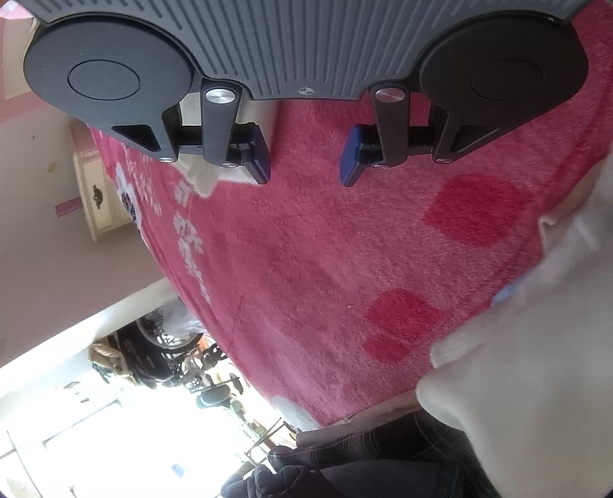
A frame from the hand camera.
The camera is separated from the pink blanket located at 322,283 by 23 cm.
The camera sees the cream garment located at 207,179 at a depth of 26 cm.
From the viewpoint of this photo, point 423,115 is 12 cm away.
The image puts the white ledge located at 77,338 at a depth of 118 cm.
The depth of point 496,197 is 12 cm.
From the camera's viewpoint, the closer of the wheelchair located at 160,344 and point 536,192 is point 536,192.
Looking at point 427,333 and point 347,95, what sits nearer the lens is point 347,95.
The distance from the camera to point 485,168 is 12 cm.
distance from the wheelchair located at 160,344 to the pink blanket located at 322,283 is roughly 179 cm
